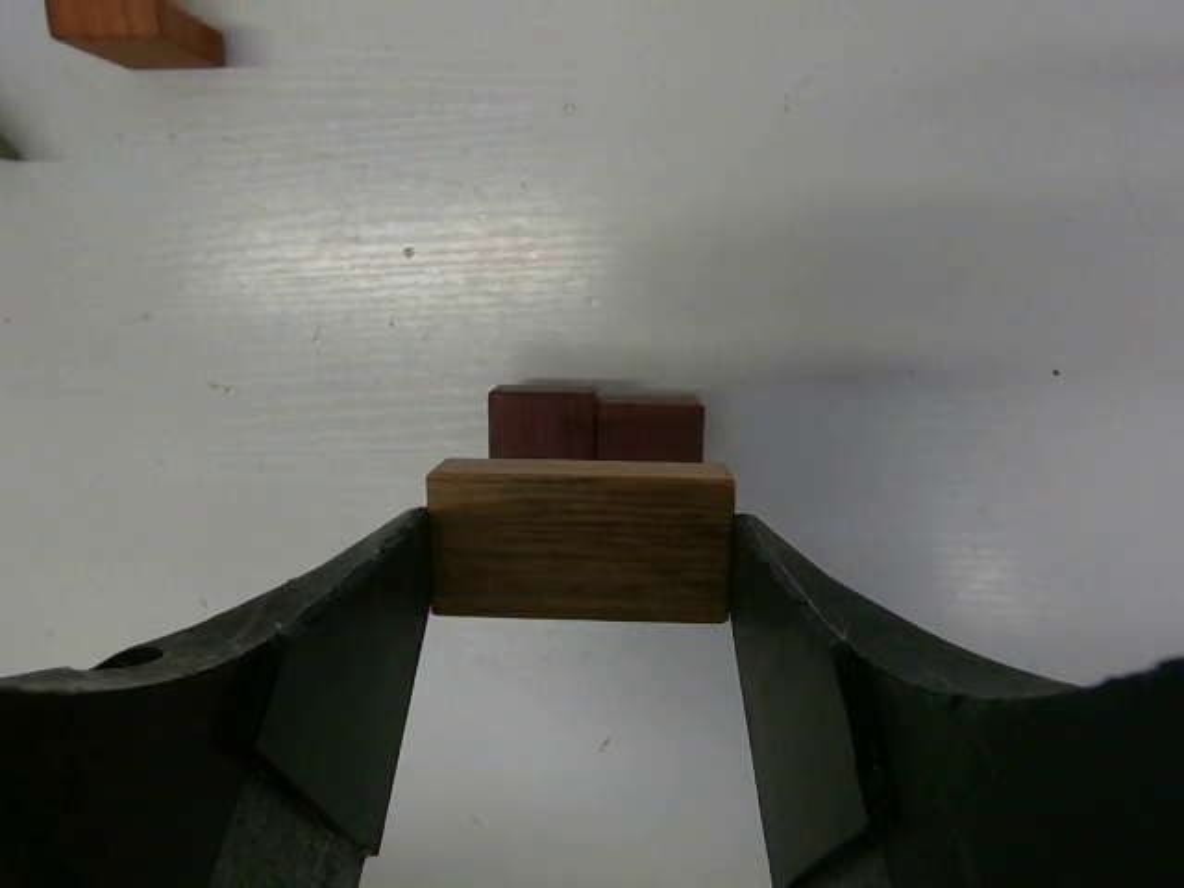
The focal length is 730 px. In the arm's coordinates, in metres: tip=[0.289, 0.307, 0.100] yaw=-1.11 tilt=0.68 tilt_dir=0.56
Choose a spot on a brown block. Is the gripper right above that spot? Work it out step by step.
Brown block: at (124, 32)
Spot straight below the gripper: (579, 532)
Offset right in the picture ≈ -0.123 m
Offset up in the picture ≈ 0.114 m
Picture right, in the arm's axes = (cos(yaw), sin(yaw)) = (cos(-1.11), sin(-1.11)) = (0.445, -0.896)
Picture up, in the arm's axes = (-sin(yaw), cos(yaw)) = (0.896, 0.445)
Move = offset right * picture right + offset up * picture up = -0.123 * (0.445, -0.896) + 0.114 * (0.896, 0.445) = (0.047, 0.161) m
Goal = tip + move = (0.289, 0.307) + (0.047, 0.161) = (0.336, 0.468) m
Length of the move = sqrt(0.047^2 + 0.161^2) = 0.168 m
Lined up (within 0.02 m)? 0.168 >= 0.02, so no
